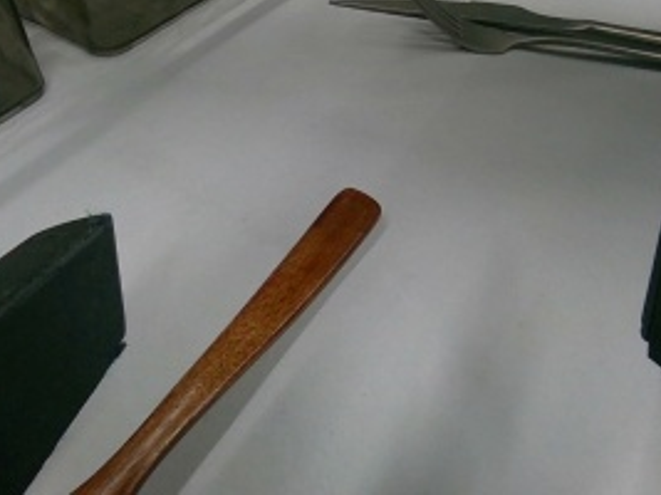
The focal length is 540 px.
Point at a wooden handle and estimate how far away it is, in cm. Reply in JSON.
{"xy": [280, 298], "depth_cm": 14.8}
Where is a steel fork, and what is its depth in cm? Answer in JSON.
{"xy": [503, 33], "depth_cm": 25.4}
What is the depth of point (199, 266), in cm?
16.1
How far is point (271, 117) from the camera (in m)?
0.207
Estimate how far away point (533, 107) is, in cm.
22.3
